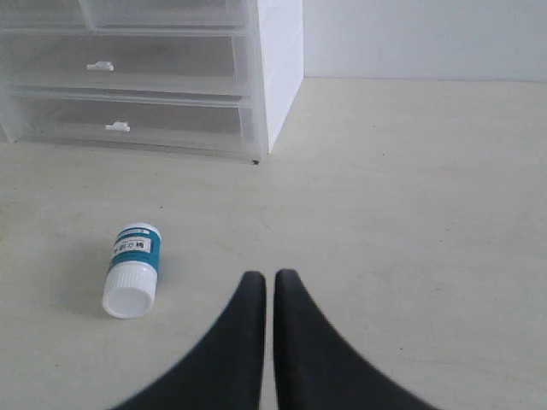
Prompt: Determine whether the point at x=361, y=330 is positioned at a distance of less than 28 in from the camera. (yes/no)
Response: Yes.

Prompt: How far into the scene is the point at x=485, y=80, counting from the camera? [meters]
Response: About 0.629 m.

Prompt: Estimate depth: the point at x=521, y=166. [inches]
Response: About 17.6 in.

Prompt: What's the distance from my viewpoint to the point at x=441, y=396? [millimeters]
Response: About 258 mm.

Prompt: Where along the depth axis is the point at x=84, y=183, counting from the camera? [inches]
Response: About 18.7 in.

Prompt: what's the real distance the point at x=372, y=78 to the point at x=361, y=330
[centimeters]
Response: About 46.5 cm.

